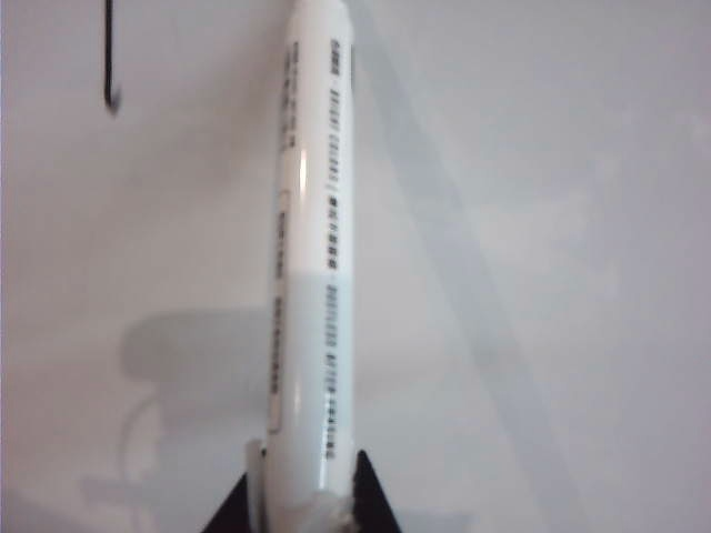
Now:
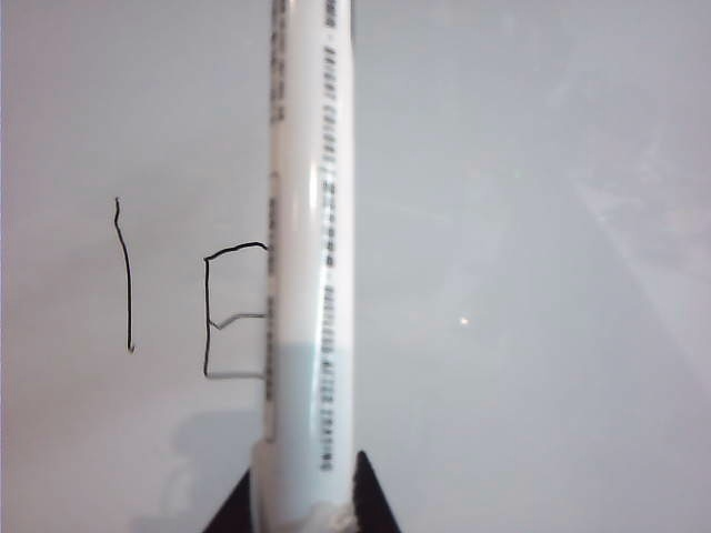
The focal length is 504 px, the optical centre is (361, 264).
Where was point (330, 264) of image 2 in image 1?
moved
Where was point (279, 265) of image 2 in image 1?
moved
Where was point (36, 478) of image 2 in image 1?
out of view
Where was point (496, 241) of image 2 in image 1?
out of view
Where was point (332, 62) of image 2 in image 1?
moved
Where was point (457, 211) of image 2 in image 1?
out of view
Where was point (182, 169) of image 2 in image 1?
out of view
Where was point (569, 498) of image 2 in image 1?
out of view
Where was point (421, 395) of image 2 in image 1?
out of view
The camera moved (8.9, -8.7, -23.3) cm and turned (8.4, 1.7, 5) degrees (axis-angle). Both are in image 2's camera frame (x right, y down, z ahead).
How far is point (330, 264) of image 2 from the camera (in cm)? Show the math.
In image 1: it moved, so can't triangulate
Estimated depth ≈ 8.4 cm
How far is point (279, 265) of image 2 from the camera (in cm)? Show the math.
In image 1: it moved, so can't triangulate
Estimated depth ≈ 8.4 cm
